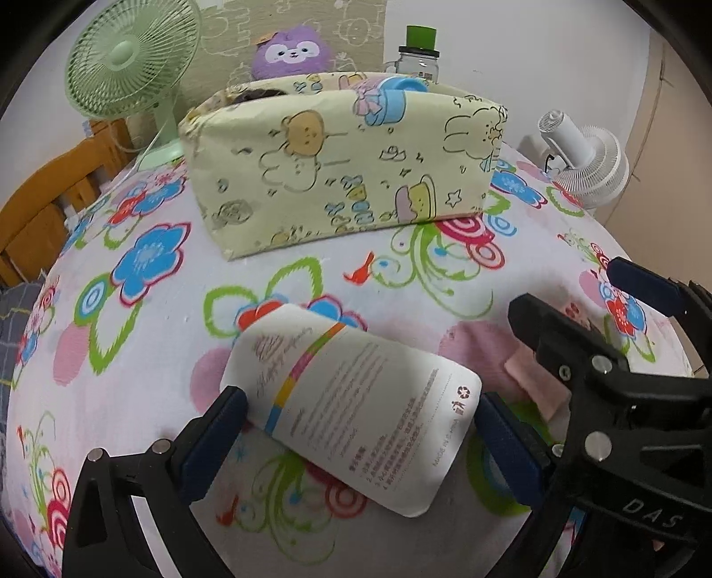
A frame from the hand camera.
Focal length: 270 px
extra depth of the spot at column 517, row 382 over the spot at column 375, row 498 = 0.030 meters
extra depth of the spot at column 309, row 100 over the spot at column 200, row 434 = 0.024 meters
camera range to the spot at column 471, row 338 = 0.139 meters
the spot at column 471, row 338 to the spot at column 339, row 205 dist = 0.107 meters
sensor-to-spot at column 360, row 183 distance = 0.144 meters
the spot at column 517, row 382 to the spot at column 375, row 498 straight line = 0.088 meters
